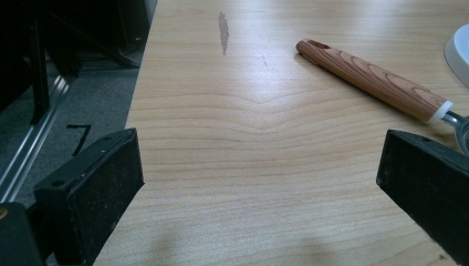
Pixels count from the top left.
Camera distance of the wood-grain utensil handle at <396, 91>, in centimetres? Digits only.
17
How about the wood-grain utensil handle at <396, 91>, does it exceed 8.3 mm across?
yes
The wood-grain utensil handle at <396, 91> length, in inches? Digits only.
5
